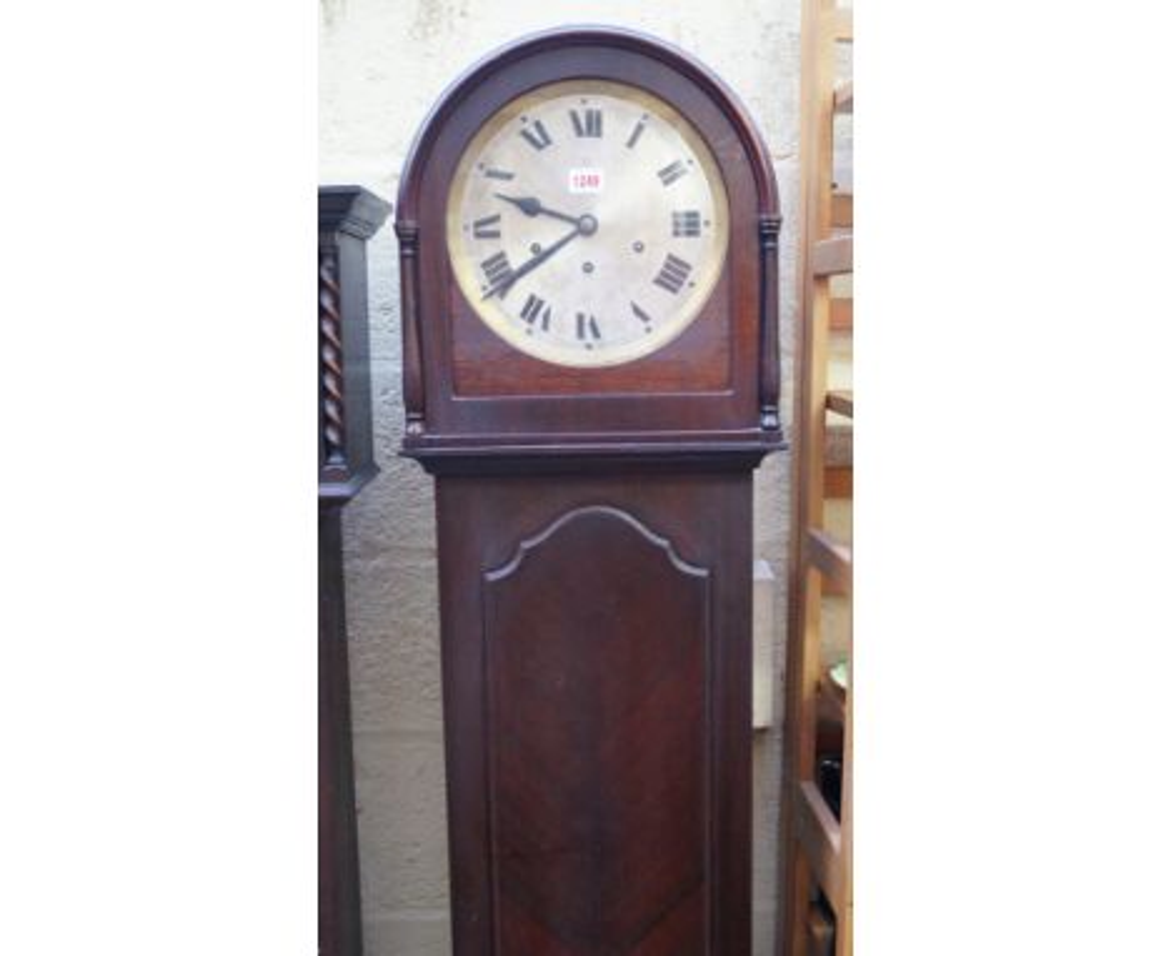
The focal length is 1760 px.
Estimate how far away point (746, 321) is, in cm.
167.7
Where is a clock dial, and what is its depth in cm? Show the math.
Pixel: (586, 223)
Opposite edges: (586, 366), (589, 81)
Apparent size = √((589 - 586)² + (366 - 81)²) = 285 px
True size ≈ 27.0 cm
Distance = focal length × true size / apparent size = 1760 × 27.0 / 285 = 166.7 cm
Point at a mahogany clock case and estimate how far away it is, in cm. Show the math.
Pixel: (591, 396)
Opposite edges: (586, 441), (591, 31)
Apparent size = √((591 - 586)² + (441 - 31)²) = 410 px
True size ≈ 39.1 cm
Distance = focal length × true size / apparent size = 1760 × 39.1 / 410 = 167.8 cm
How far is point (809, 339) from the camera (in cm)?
193.8
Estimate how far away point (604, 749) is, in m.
1.731
